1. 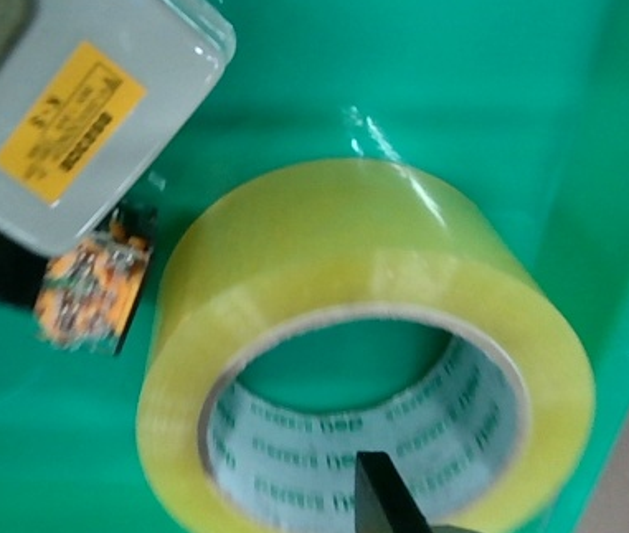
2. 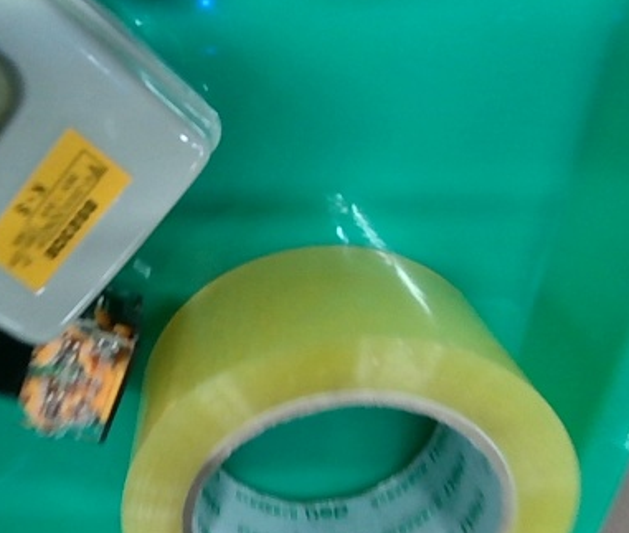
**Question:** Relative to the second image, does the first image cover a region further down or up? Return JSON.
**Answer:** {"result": "down"}

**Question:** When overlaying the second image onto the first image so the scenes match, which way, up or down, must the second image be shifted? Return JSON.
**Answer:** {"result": "up"}

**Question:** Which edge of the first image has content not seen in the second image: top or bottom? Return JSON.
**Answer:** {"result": "bottom"}

